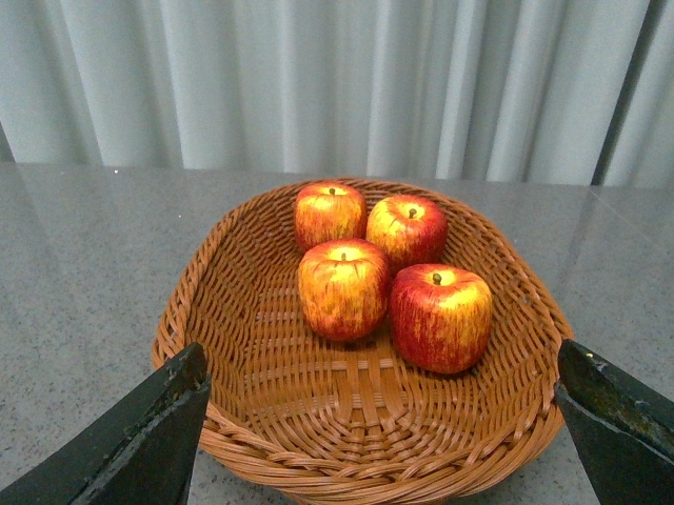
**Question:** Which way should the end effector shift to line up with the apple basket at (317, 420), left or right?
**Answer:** left

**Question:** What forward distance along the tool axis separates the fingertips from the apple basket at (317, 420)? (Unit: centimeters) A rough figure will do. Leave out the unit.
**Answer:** 9

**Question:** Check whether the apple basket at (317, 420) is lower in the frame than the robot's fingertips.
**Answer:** yes

